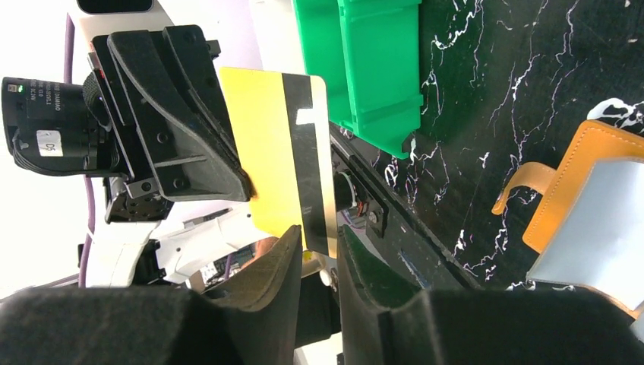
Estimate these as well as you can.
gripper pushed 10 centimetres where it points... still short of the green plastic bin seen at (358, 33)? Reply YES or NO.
YES

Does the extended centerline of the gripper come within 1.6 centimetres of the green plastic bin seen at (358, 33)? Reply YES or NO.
NO

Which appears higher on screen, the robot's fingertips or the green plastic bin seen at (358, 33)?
the green plastic bin seen at (358, 33)

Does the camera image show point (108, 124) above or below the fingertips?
above

